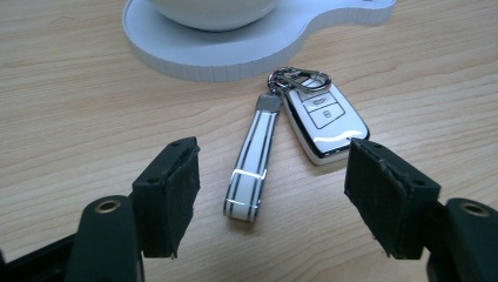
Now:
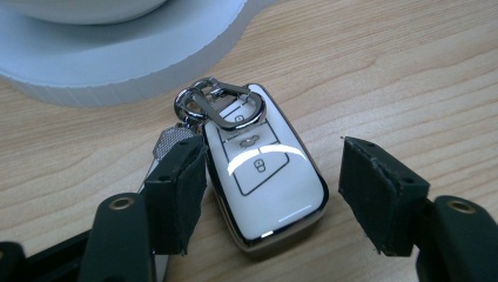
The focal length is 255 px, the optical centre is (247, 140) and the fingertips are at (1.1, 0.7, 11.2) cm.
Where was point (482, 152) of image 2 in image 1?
[469, 124]
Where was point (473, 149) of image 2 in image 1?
[464, 122]
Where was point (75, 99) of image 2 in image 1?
[198, 75]
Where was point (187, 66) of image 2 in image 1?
[271, 60]
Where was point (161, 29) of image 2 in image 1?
[251, 37]
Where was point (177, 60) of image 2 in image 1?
[267, 54]
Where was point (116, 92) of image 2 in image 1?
[226, 72]
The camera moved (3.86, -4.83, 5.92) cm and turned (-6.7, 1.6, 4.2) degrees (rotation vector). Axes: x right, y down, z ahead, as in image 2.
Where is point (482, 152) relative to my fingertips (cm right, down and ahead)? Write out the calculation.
Same point in image 1: (469, 124)
Lens distortion: small
With the camera's turn undone = (469, 124) rotated by (6.7, -1.6, -4.2) degrees = (458, 78)
Parallax in y = 78 - 152 = -74 px
Pixels from centre = 78 - 140 = -62 px
Depth = (focal length × move down - pixels from centre × move ahead) / parallax = (255 × (-4.83) - (-62) × 5.92) / (-74) = (-1231.65 - (-367.04)) / (-74) = -864.61 / (-74) = 11.7 cm
Right of the camera = (x - centre x) × depth / focal length = (482 - 247) × 11.7 / 255 = 10.8 cm
Down from the camera = (y - centre y) × depth / focal length = (152 - 140) × 11.7 / 255 = 0.6 cm
Offset = (right, down, depth) - fingertips = (10.8, 0.6, 11.7) - (1.1, 0.7, 11.2) = (9.7, -0.1, 0.5) cm
Would the fingertips close on that exact spot? no
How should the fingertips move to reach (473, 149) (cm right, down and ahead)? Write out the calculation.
Same point in image 1: (464, 122)
Lens distortion: small
With the camera's turn undone = (464, 122) rotated by (6.7, -1.6, -4.2) degrees = (453, 77)
Parallax in y = 77 - 149 = -72 px
Pixels from centre = 77 - 140 = -63 px
Depth = (focal length × move down - pixels from centre × move ahead) / parallax = (255 × (-4.83) - (-63) × 5.92) / (-72) = (-1231.65 - (-372.96)) / (-72) = -858.69 / (-72) = 11.9 cm
Right of the camera ≈ 10.7 cm
Down from the camera ≈ 0.4 cm
Offset = (right, down, depth) - fingertips = (10.7, 0.4, 11.9) - (1.1, 0.7, 11.2) = (9.6, -0.3, 0.7) cm
Would the fingertips close on that exact spot? no
